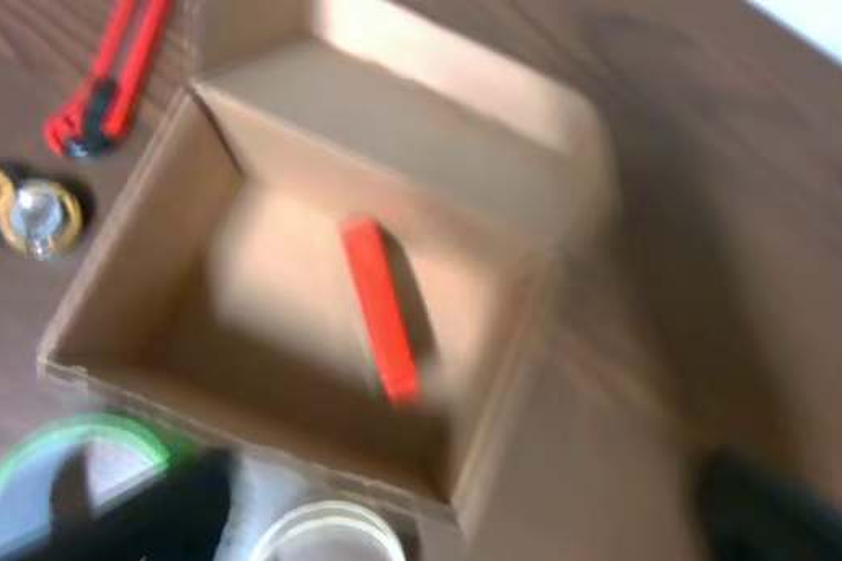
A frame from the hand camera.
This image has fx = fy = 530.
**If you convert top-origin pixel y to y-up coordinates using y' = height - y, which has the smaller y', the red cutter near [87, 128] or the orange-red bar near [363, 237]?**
The orange-red bar

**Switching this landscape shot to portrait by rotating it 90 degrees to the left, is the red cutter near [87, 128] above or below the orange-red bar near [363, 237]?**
Below

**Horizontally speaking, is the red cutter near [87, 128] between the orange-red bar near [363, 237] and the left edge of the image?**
Yes

